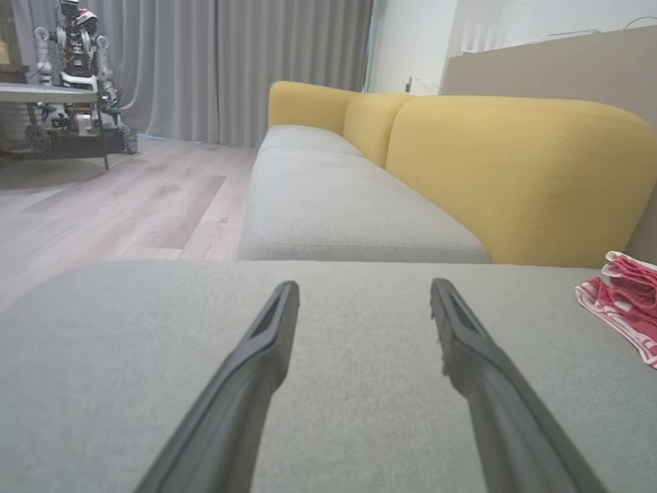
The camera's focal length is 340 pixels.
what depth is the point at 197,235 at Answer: In this image, the depth of the point at 197,235 is roughly 1467 mm.
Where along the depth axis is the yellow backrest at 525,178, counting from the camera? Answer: The yellow backrest at 525,178 sits 716 mm from the camera.
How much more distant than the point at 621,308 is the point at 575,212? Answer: The range offset of the point at 575,212 beyond the point at 621,308 is 290 mm.
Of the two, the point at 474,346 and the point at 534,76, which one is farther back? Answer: Of the two, the point at 474,346 and the point at 534,76, the farther is the point at 534,76.
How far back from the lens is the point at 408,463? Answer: Seen from the camera, the point at 408,463 lies at a depth of 220 mm.
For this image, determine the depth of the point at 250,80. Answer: In camera coordinates, the point at 250,80 has a depth of 3522 mm.
